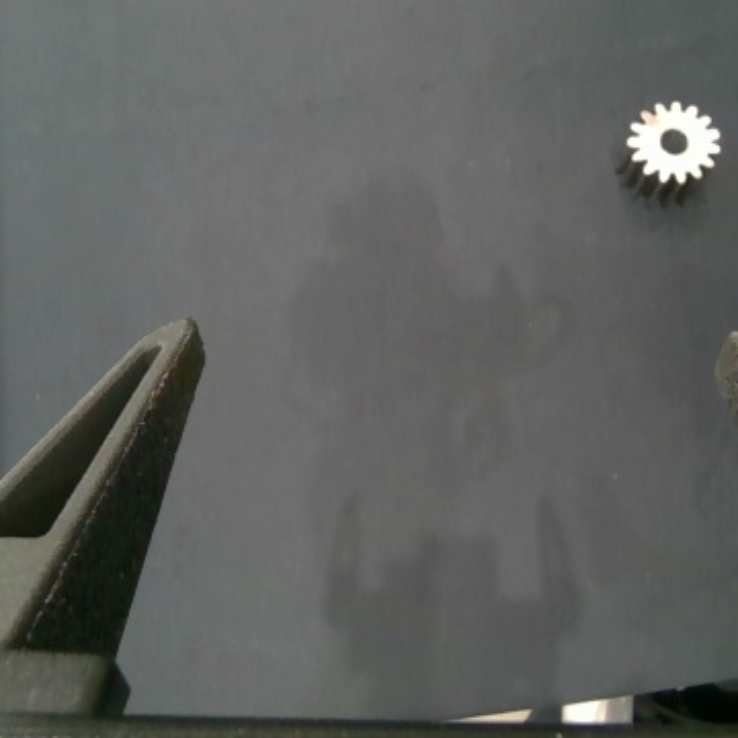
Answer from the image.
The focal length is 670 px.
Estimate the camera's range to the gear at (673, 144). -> 38.1 cm
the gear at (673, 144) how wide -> 4.9 cm
